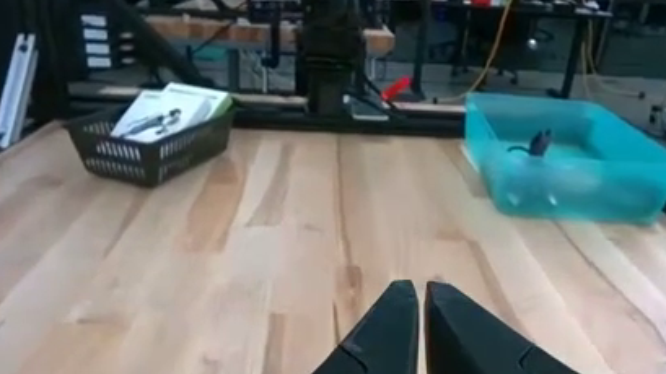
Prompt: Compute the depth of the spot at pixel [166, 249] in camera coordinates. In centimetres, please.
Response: 43.8

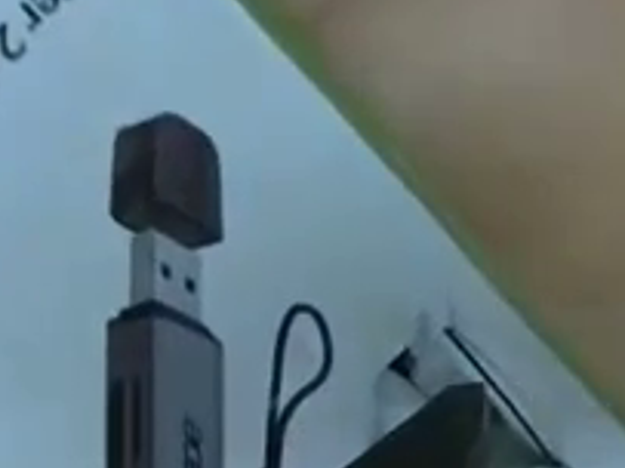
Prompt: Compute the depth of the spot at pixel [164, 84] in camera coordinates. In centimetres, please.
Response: 11.4

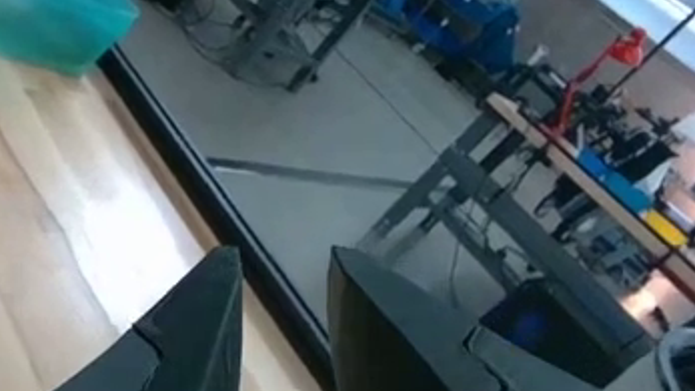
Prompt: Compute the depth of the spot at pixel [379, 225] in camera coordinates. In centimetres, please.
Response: 309.8

